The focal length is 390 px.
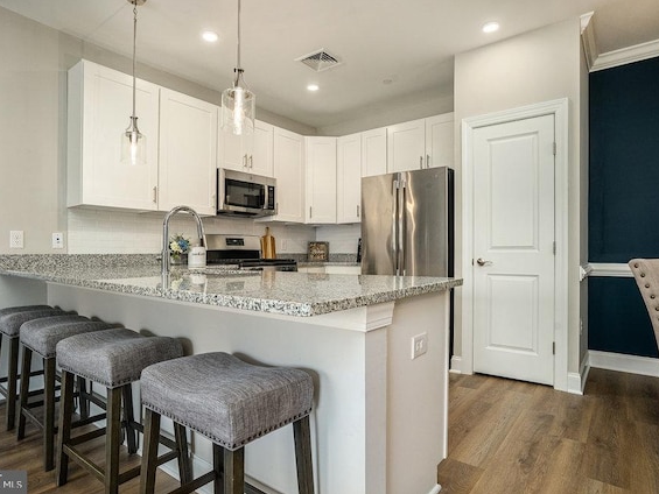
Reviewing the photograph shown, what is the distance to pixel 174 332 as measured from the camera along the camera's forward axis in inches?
71.0

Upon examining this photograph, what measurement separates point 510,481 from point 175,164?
10.2 ft

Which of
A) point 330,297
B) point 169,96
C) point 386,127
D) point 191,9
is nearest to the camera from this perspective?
point 330,297

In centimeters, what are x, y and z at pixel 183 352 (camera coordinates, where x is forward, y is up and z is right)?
(173, -47, -65)

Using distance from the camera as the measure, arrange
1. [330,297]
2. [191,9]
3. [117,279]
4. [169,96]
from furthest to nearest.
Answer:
[169,96], [191,9], [117,279], [330,297]

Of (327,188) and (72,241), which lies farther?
(327,188)

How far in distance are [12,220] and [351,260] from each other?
329 cm

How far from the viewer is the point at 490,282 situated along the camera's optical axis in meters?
3.17

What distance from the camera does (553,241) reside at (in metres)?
2.91

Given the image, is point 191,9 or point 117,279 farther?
point 191,9

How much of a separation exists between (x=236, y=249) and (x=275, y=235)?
2.23ft

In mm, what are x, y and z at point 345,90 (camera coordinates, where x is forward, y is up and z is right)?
(4064, 1618, 165)

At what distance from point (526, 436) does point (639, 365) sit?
6.09 feet

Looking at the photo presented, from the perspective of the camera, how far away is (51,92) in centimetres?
281

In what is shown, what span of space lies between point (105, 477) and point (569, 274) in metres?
2.98

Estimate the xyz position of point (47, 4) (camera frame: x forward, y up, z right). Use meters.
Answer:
(2.55, 1.60, -1.86)

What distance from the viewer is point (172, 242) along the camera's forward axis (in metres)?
3.39

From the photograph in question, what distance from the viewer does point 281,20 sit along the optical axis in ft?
9.17

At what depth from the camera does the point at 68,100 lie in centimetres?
286

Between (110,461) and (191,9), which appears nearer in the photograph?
(110,461)

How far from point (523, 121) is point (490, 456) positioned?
2351 millimetres

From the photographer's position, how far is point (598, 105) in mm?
3515

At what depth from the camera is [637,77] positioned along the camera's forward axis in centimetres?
336
